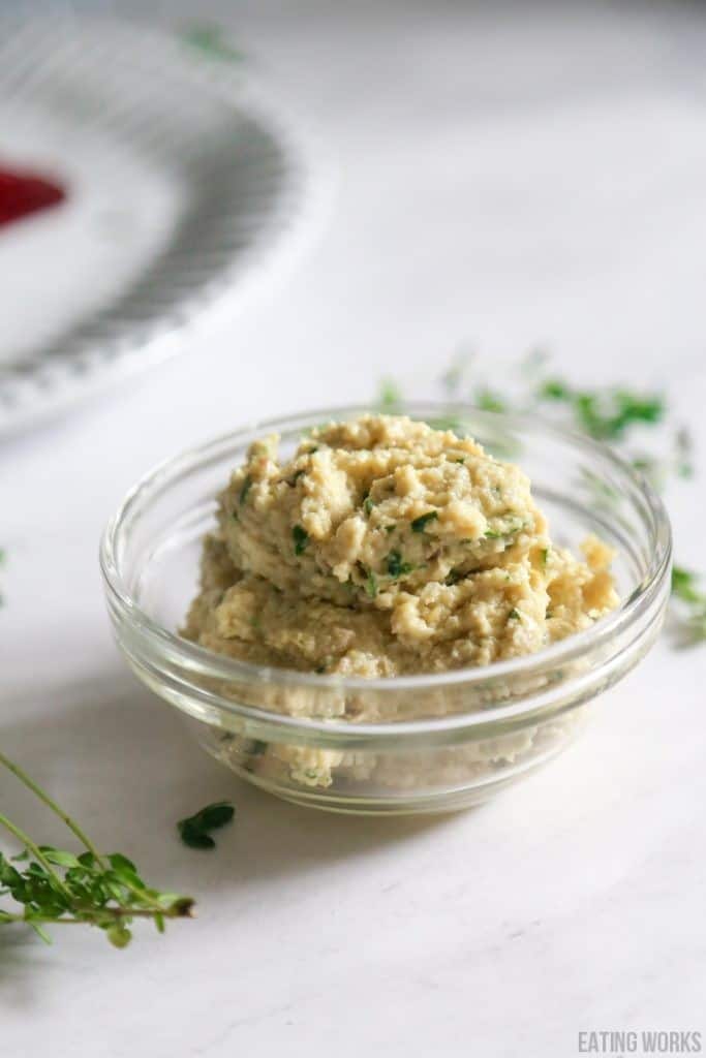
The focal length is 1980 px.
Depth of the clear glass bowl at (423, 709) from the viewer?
297 mm
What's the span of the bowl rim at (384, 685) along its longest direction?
90 mm
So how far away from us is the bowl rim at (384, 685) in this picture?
293 mm
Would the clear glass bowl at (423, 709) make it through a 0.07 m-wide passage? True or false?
false
